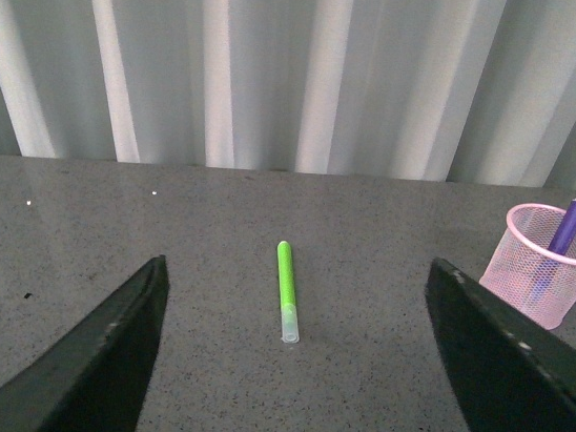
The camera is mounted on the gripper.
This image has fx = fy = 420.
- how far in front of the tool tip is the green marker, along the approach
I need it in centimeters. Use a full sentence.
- Along the gripper's pointing direction, the green marker lies ahead of the fingertips by 25.8cm.
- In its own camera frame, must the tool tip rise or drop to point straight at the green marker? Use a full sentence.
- Pointing the TCP at the green marker means moving it in the image down.
